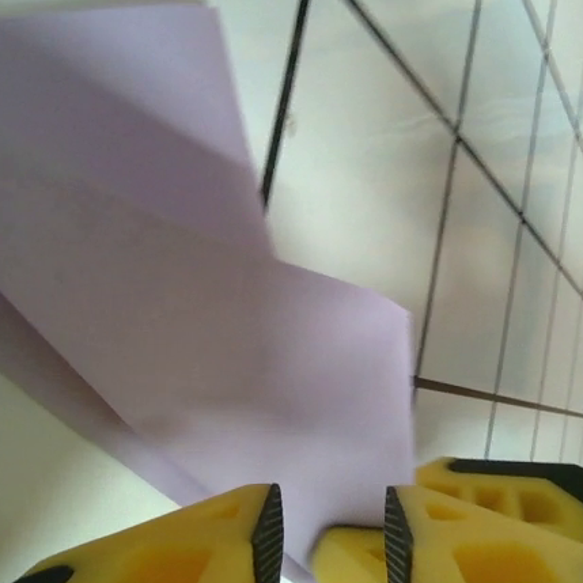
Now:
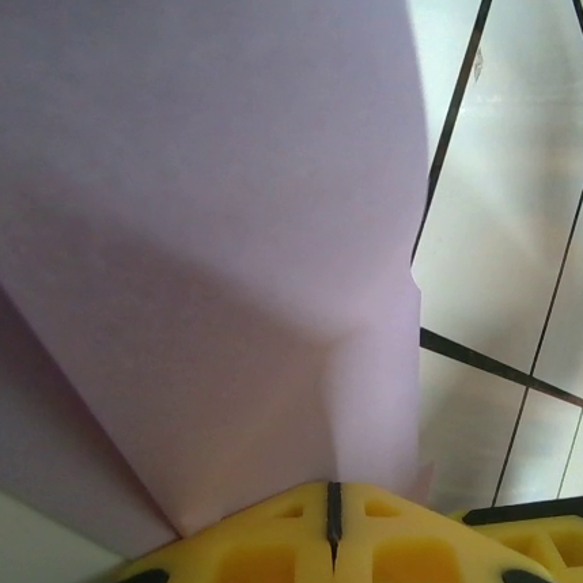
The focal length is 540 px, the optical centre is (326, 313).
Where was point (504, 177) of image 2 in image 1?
[341, 208]
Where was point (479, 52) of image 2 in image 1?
[289, 115]
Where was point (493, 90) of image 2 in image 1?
[312, 140]
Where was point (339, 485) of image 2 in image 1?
on the gripper
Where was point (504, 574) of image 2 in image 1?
on the gripper
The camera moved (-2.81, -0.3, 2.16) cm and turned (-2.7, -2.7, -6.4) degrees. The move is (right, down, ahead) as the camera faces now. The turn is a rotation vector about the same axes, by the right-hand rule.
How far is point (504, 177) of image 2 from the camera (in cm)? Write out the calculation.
Same point in image 1: (341, 208)
Lens distortion: small
Corrected for the turn = (341, 208) rotated by (2.7, 2.7, 6.4) degrees = (380, 185)
Shift in x = 380 - 504 = -124 px
Pixels from centre = 380 - 326 = 54 px
Depth = (focal length · move right - pixels from centre · move ahead) / shift = (540 · (-2.81) - 54 · 2.16) / (-124) = (-1517.4 - 116.64) / (-124) = -1634.04 / (-124) = 13.2 cm
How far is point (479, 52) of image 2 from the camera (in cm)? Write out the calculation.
Same point in image 1: (289, 115)
Lens distortion: small
Corrected for the turn = (289, 115) rotated by (2.7, 2.7, 6.4) degrees = (338, 84)
Shift in x = 338 - 479 = -141 px
Pixels from centre = 338 - 326 = 12 px
Depth = (focal length · move right - pixels from centre · move ahead) / shift = (540 · (-2.81) - 12 · 2.16) / (-141) = (-1517.4 - 25.92) / (-141) = -1543.32 / (-141) = 10.9 cm
